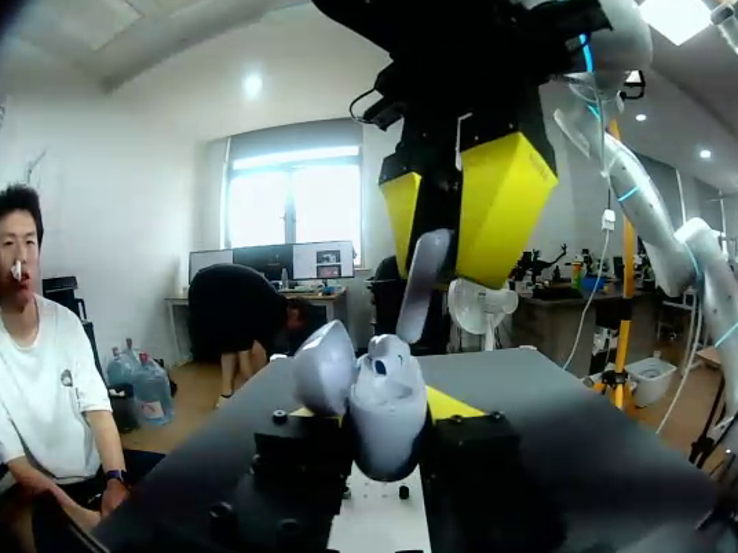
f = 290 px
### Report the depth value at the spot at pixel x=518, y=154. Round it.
6 cm.

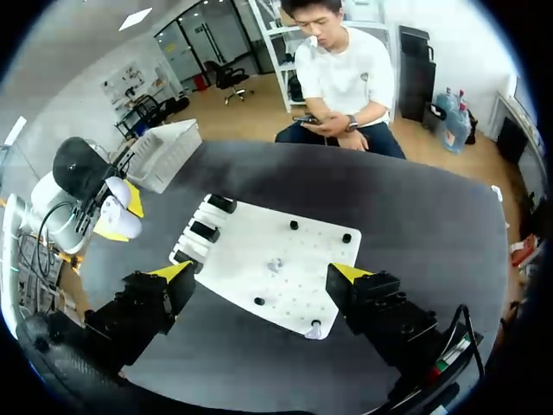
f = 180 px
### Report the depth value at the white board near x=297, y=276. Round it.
23 cm.

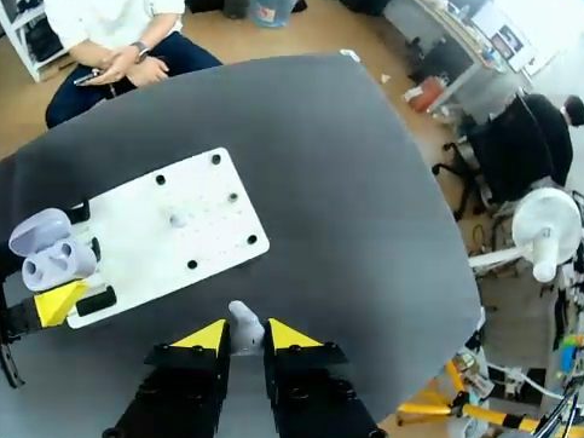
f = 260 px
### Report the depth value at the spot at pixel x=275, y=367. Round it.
8 cm.

